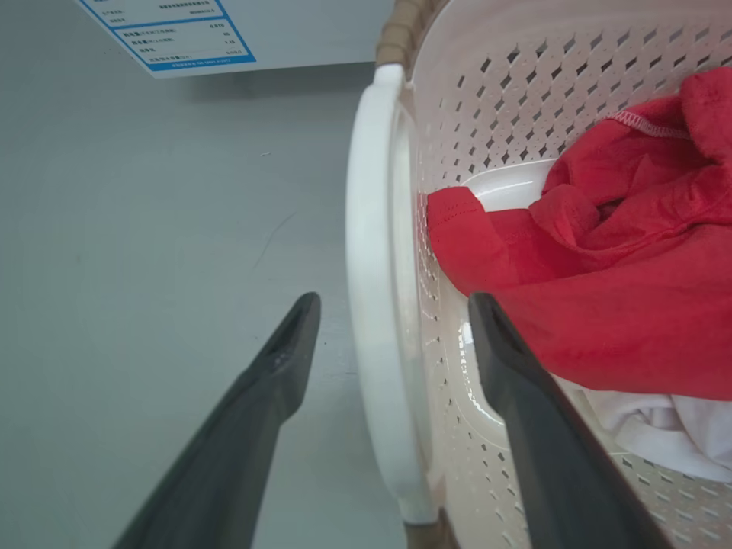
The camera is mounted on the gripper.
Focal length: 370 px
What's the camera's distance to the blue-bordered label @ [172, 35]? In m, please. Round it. 0.23 m
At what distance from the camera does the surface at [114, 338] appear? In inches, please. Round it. 11 in
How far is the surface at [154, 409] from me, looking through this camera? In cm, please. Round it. 26 cm
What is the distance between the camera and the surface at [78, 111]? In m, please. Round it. 0.31 m
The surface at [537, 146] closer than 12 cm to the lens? no
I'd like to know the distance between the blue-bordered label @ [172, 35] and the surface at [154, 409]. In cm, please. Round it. 24 cm
